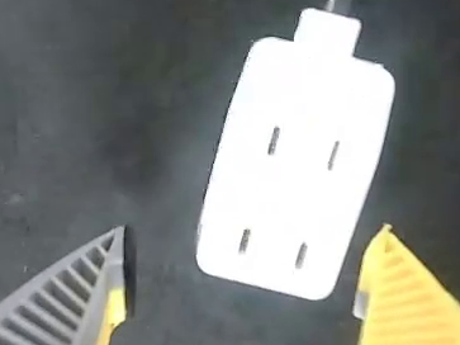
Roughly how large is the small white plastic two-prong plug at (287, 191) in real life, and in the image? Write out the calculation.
Physical size ≈ 5.6 cm
Edge pixels: (262, 287), (335, 15)
Size in pixels = √((335 − 262)² + (287 − 15)²) = 282 px
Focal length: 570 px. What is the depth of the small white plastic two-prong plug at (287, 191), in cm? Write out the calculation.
Depth = focal length × physical size ÷ size in pixels = 570 × 5.6 ÷ 282 = 11.3 cm
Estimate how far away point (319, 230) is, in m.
0.114
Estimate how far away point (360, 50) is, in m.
0.122
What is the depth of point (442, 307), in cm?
9.5
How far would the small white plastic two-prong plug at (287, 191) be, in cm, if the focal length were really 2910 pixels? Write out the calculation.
Depth = focal length × physical size ÷ size in pixels = 2910 × 5.6 ÷ 282 = 57.8 cm
